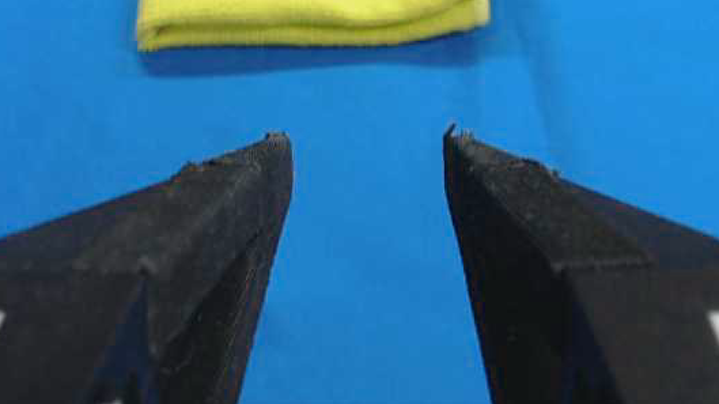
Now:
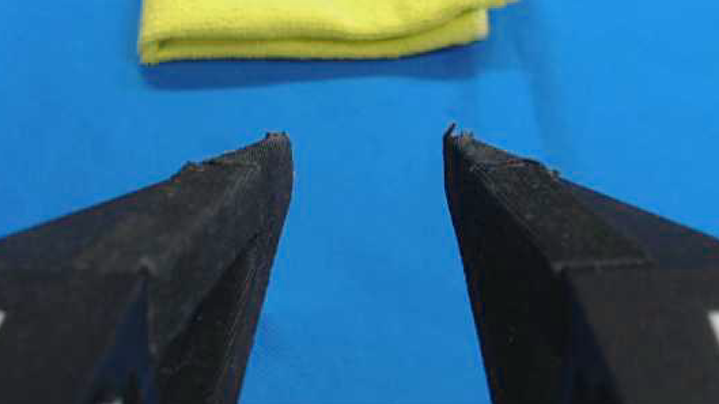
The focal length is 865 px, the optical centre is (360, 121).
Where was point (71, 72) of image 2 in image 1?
[69, 60]
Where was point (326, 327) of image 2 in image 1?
[326, 316]
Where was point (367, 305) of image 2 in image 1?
[367, 294]
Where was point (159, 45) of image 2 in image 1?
[157, 32]
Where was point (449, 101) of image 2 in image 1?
[449, 88]
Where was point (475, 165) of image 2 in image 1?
on the gripper
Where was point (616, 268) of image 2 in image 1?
on the gripper
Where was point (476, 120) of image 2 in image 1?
[477, 108]
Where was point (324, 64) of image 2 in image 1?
[324, 51]
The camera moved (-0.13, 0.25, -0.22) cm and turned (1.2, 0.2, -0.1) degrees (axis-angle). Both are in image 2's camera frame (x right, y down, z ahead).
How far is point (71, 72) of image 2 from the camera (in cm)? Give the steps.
In image 1: (69, 60)
Lens distortion: small
Without the rotation = (69, 60) rotated by (-1.2, -0.2, 0.1) degrees = (66, 78)
Disparity in y = 78 − 72 = 6 px, too small to triangulate
Depth by eye ≈ 35.9 cm
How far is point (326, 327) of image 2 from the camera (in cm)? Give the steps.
In image 1: (326, 316)
Lens distortion: small
Without the rotation = (326, 316) rotated by (-1.2, -0.2, 0.1) degrees = (322, 335)
Disparity in y = 335 − 327 = 8 px, too small to triangulate
Depth by eye ≈ 29.9 cm
